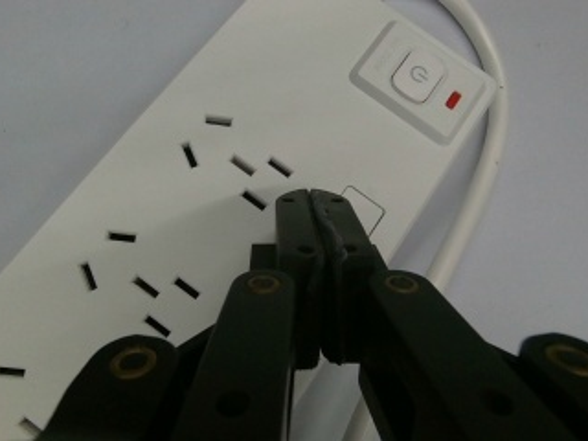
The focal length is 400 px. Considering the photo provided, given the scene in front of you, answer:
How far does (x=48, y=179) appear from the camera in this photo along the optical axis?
13.4 centimetres

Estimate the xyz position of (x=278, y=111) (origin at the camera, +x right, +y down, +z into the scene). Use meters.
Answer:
(-0.005, -0.034, 0.123)

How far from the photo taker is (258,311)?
0.066 metres

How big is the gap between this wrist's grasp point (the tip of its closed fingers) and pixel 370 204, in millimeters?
19

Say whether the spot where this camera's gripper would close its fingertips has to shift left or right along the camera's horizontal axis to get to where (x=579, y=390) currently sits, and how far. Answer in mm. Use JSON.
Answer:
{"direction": "right", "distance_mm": 33}

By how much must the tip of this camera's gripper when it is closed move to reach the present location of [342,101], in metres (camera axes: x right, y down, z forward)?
(0.009, -0.039, 0.014)

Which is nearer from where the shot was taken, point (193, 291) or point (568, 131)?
point (193, 291)

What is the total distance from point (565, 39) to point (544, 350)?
16.3cm

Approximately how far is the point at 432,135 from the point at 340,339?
0.077m

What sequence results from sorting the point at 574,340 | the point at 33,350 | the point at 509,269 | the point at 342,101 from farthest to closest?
the point at 509,269
the point at 342,101
the point at 33,350
the point at 574,340

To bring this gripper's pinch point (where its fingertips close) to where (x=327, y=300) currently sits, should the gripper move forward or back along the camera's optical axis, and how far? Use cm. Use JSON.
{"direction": "back", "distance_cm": 3.0}

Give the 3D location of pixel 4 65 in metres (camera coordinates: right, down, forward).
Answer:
(-0.105, -0.056, 0.140)

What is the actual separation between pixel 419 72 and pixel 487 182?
1.81 inches

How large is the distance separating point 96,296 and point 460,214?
11.6 cm

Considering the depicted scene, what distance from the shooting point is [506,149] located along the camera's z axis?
15.7 cm

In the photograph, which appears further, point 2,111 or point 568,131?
point 568,131

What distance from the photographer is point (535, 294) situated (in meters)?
0.147

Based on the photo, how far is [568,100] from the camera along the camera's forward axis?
16.5cm

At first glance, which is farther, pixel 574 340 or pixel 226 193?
pixel 226 193

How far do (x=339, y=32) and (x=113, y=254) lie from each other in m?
0.099

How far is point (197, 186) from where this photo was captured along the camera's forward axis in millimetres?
115

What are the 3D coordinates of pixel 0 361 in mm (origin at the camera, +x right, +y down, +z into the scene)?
(-76, 36, 100)

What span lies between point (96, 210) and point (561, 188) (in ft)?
0.544

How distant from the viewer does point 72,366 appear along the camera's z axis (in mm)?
102

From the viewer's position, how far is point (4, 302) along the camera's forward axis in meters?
0.103

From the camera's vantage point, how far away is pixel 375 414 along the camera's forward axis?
0.245ft

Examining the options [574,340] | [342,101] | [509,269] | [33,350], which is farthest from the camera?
[509,269]
